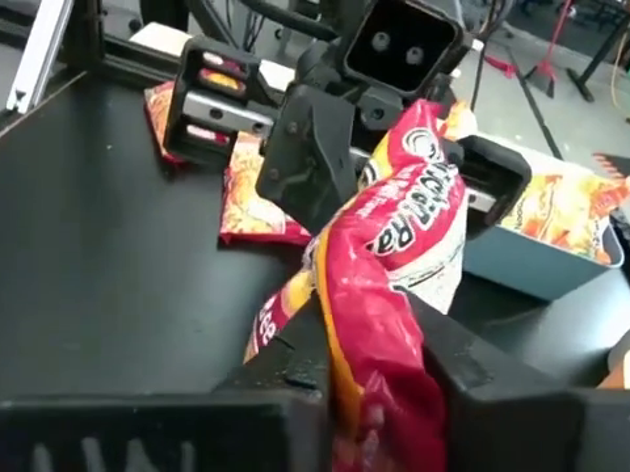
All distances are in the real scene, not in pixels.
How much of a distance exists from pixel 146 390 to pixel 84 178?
21.7 centimetres

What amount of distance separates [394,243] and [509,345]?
0.343 metres

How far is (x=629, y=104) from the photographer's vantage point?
392.4 cm

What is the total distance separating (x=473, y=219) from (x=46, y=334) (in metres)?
0.285

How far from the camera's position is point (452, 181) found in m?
0.122

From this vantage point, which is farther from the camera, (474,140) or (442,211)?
(474,140)

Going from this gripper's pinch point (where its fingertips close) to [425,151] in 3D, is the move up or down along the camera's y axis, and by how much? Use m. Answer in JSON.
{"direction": "up", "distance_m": 0.044}

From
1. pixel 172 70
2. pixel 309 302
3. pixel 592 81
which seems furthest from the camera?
pixel 592 81

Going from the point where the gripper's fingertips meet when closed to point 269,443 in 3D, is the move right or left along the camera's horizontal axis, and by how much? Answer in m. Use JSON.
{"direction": "left", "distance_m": 0.018}

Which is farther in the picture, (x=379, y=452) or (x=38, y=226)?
(x=38, y=226)

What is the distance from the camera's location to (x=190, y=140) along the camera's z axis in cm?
21.3

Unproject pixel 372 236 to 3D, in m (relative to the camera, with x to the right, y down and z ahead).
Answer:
(0.013, 0.000, 0.101)

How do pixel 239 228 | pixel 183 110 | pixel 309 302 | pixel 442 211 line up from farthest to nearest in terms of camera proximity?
1. pixel 239 228
2. pixel 183 110
3. pixel 442 211
4. pixel 309 302

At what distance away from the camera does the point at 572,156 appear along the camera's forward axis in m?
2.795

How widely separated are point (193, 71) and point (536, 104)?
12.059 feet

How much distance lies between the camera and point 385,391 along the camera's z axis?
70 mm

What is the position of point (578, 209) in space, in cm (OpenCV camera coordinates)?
(25.9, -2.7, 41.2)

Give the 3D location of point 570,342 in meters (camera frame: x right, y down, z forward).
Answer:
(0.253, 0.106, 0.415)

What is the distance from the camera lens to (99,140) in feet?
1.442

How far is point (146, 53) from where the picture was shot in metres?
0.556

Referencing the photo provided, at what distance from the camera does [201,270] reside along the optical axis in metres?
0.360

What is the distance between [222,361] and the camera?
0.309 m

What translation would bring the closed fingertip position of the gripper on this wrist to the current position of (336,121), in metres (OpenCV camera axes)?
(-0.005, -0.067, 0.073)

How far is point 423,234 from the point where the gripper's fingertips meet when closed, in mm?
23

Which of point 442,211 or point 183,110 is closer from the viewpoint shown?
point 442,211

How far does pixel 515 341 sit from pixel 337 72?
31.2 cm

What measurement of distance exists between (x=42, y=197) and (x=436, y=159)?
14.26 inches
